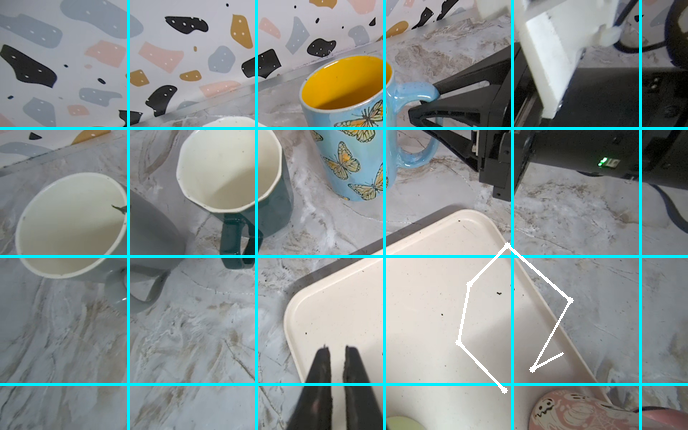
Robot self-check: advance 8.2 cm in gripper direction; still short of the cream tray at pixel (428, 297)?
Yes.
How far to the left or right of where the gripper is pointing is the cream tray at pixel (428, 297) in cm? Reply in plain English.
To line the gripper up with the cream tray at pixel (428, 297), it needs to move 10.4 cm right.
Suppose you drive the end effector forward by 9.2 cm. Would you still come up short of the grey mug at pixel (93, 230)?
Yes.
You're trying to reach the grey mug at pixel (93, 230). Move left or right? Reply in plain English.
In the photo, the grey mug at pixel (93, 230) is found to the left of the gripper.
